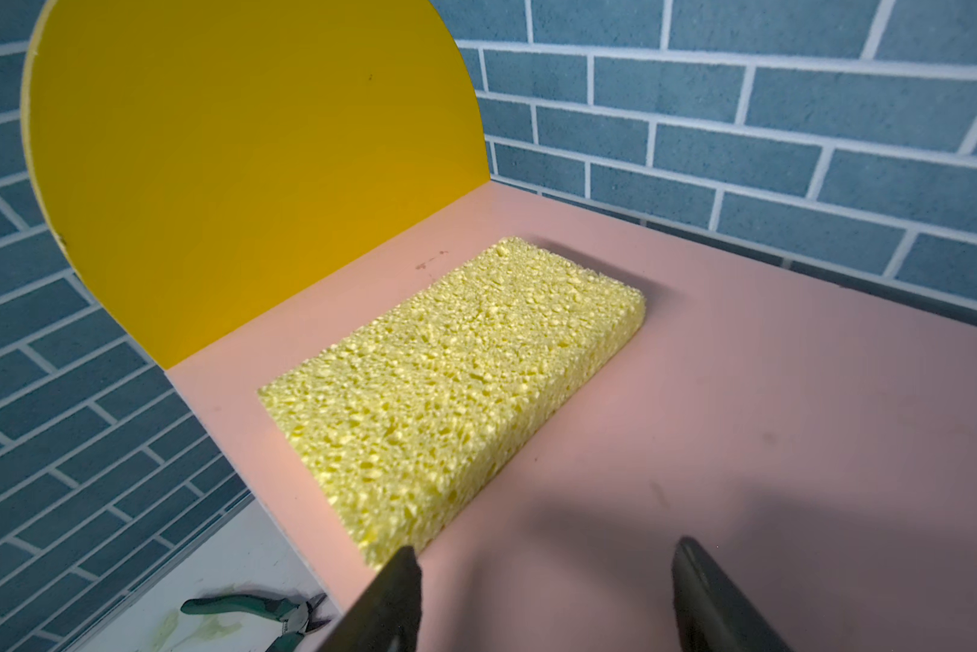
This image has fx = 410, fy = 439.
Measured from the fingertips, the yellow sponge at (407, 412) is 6 centimeters away.
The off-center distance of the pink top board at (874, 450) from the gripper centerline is 10 centimeters to the right.
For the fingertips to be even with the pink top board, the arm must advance 3 centimeters.
